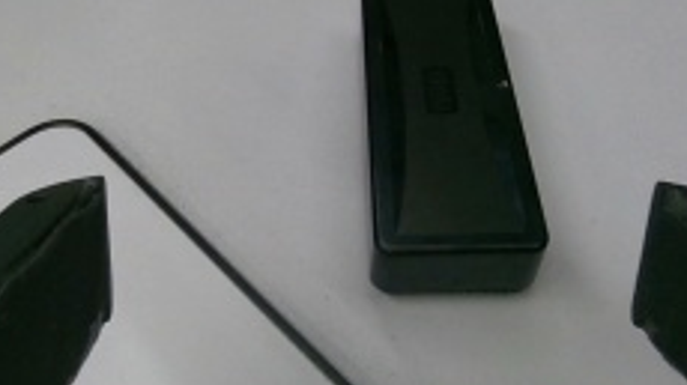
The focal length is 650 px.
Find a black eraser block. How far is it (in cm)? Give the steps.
Position in the image: (458, 216)
Opposite edges: (370, 136), (522, 131)
Size in the image = √((522 - 370)² + (136 - 131)²) = 152 px
Physical size ≈ 4.8 cm
Distance from the camera = focal length · physical size / size in the image = 650 · 4.8 / 152 = 20.5 cm
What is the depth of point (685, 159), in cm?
22.6
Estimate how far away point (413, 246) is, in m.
0.183
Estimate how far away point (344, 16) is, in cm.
28.4
